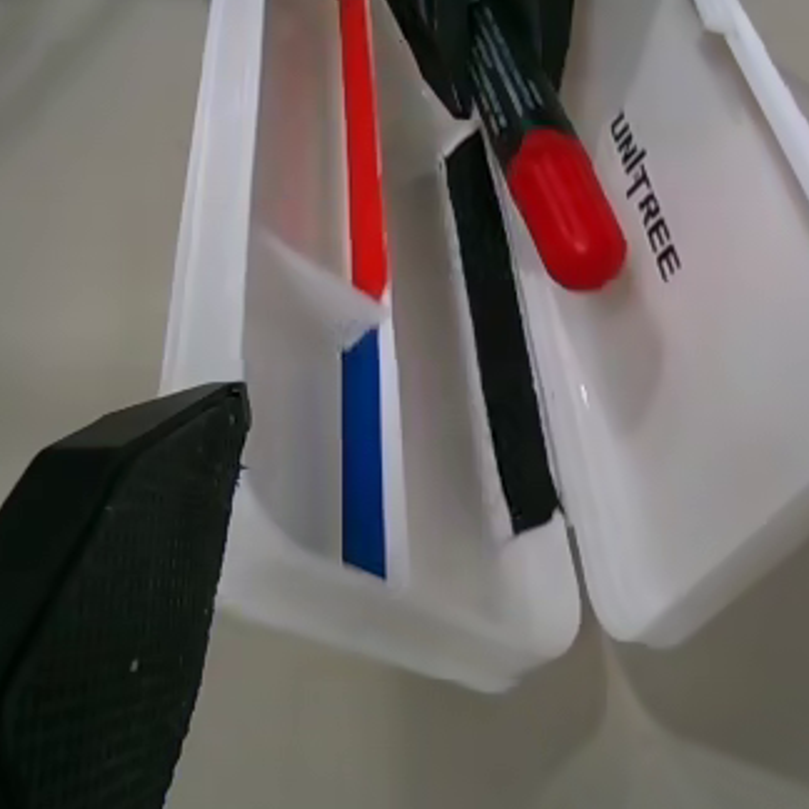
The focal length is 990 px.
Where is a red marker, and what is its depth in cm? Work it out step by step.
Position in the image: (548, 168)
Endpoints: (487, 136), (557, 104)
Span in pixels = sqrt((557 - 487)^2 + (136 - 104)^2) = 77 px
Real span ≈ 1.5 cm
Depth = focal length * real span / span in pixels = 990 * 1.5 / 77 = 19.3 cm
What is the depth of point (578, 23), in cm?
24.4
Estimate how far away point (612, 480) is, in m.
0.20
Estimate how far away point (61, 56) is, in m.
0.30
